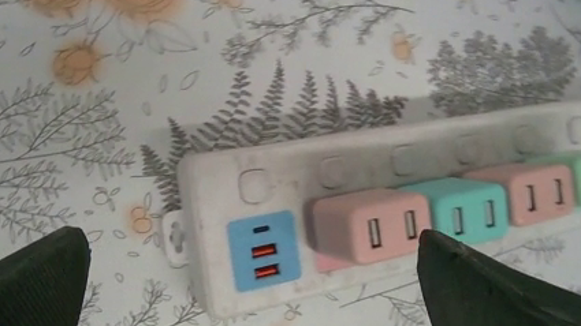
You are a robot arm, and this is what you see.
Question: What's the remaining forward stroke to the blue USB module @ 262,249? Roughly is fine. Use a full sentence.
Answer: The approach-axis offset between the TCP and the blue USB module @ 262,249 is 2 in.

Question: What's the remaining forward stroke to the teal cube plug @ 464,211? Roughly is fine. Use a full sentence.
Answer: The approach-axis offset between the TCP and the teal cube plug @ 464,211 is 2 in.

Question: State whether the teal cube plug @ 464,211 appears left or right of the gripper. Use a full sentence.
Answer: In the photo, the teal cube plug @ 464,211 is found to the right of the gripper.

